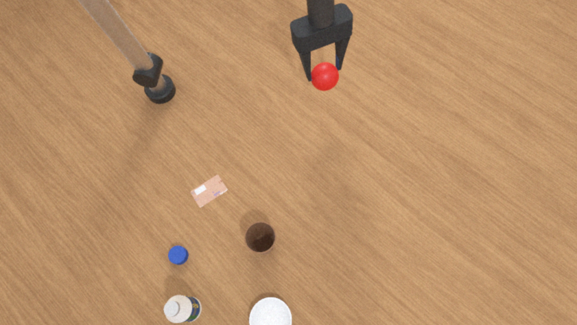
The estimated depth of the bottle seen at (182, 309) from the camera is 31.3 inches.
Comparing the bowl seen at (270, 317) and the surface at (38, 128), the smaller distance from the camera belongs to the bowl seen at (270, 317).
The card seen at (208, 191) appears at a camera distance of 39.7 inches.
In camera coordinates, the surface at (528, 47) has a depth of 44.9 inches.
